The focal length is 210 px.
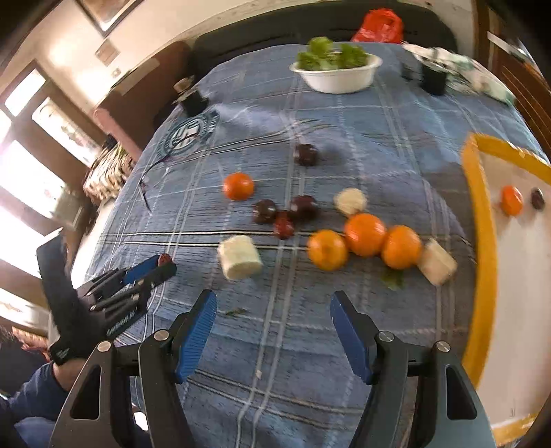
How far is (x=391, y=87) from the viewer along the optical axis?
25.0 cm

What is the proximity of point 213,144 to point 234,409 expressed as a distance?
371 millimetres

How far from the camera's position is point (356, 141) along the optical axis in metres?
0.203

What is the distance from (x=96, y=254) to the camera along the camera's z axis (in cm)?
32.0

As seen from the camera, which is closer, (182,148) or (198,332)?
(198,332)

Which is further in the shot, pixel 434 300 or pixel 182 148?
pixel 182 148

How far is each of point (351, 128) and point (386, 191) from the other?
11.1cm

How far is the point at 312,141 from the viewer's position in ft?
0.795

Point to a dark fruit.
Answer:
[537, 198]

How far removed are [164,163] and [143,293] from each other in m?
0.283

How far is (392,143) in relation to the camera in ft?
0.706

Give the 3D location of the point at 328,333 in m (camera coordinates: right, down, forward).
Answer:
(0.048, 0.081, 0.162)

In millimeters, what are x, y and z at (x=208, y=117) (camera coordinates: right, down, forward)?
(-129, -246, 368)

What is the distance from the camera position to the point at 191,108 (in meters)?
0.392

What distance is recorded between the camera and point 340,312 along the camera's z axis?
0.097m

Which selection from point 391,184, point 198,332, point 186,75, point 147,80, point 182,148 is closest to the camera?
point 198,332

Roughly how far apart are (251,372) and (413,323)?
0.151 meters

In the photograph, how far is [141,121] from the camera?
3.424ft

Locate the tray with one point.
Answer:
(482, 241)
